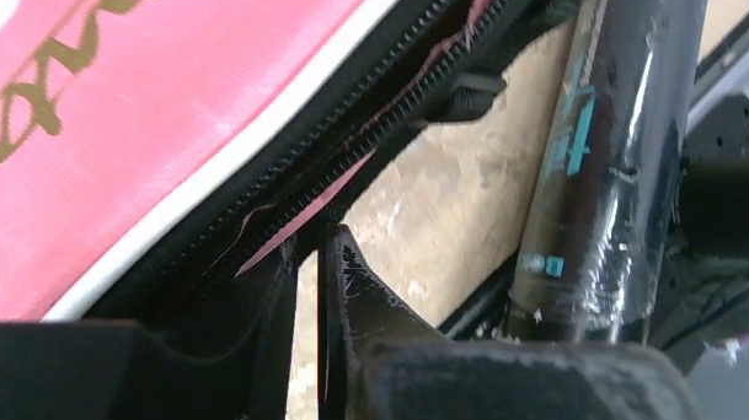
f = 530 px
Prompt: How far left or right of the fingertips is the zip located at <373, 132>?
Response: right: 1.2cm

